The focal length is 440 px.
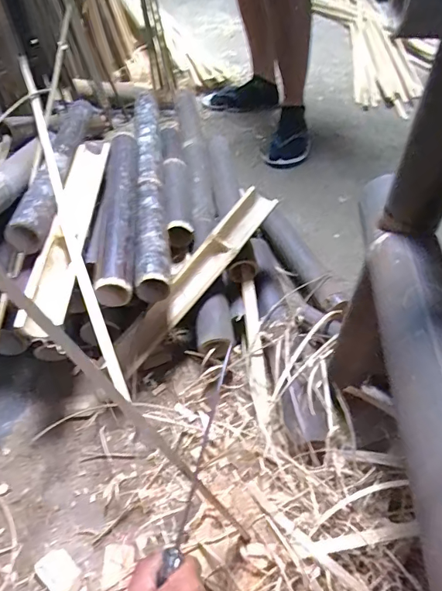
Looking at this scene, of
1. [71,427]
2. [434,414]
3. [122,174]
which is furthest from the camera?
[122,174]

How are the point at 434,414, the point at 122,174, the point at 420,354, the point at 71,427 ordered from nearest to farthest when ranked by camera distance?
the point at 434,414, the point at 420,354, the point at 71,427, the point at 122,174

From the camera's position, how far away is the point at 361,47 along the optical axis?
1.844 meters

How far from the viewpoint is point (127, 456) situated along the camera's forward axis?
0.695 meters

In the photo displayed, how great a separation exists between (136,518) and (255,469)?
18.9cm

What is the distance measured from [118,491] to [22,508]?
14.1 centimetres

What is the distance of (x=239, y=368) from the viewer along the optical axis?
781 mm

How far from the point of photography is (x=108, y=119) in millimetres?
1442

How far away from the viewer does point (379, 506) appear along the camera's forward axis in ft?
1.986

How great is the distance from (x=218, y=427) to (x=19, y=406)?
34.2 centimetres

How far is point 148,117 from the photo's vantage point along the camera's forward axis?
1100mm

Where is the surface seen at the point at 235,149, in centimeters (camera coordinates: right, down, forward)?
(4.6, -45.5, 136.2)

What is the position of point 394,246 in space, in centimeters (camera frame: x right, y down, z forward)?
(19.1, -5.4, 48.2)

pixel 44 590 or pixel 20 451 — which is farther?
pixel 20 451

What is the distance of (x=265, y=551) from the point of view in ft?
1.862

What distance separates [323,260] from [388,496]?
564 mm

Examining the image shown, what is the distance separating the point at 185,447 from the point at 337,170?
925 mm

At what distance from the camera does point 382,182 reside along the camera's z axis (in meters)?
0.553

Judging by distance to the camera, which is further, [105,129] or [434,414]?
[105,129]

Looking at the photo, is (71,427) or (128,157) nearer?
(71,427)

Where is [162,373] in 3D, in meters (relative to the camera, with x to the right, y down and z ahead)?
(-0.106, 0.143, 0.798)

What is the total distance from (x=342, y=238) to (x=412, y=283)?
629 millimetres

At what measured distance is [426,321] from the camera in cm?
40.2
